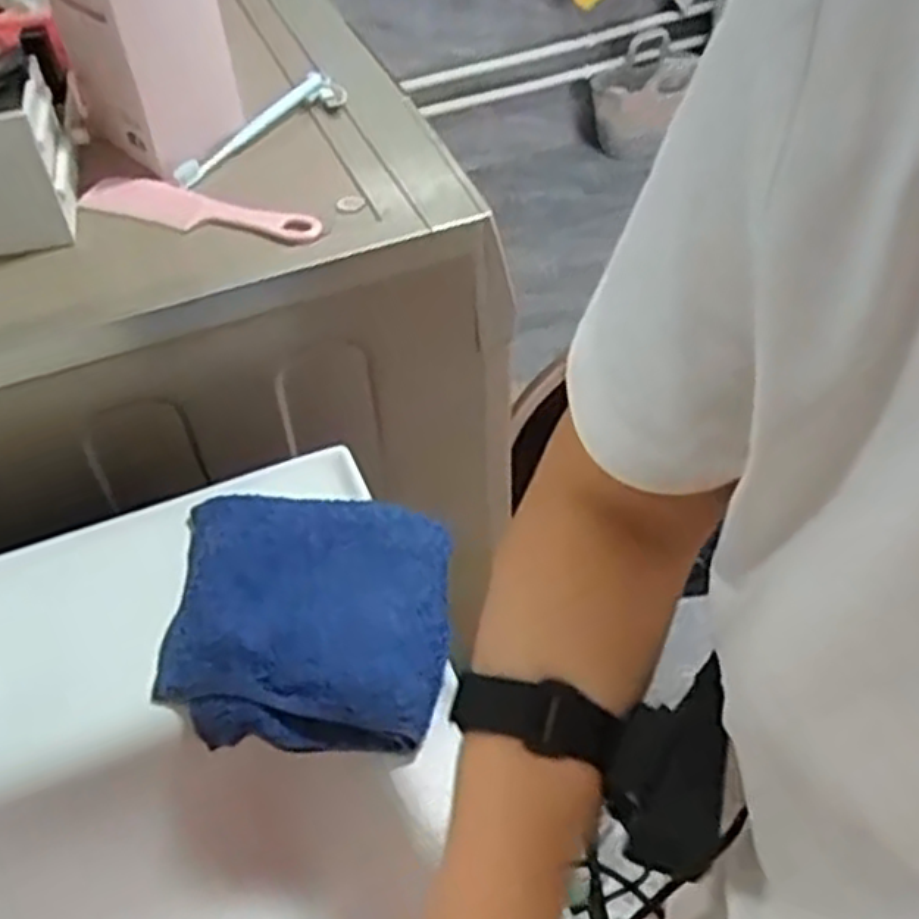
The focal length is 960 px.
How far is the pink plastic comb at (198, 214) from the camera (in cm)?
77.0
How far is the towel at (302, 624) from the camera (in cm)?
64.6
